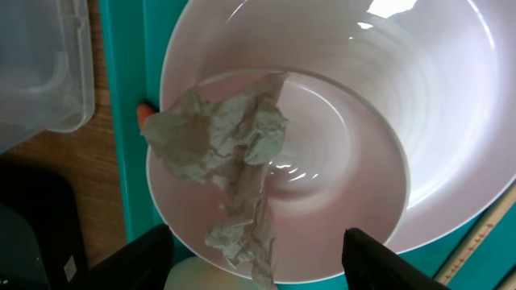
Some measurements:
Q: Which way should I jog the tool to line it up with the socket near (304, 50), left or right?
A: can't see any socket
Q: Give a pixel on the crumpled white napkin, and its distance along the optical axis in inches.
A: (222, 145), 5 inches
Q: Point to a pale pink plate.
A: (435, 121)
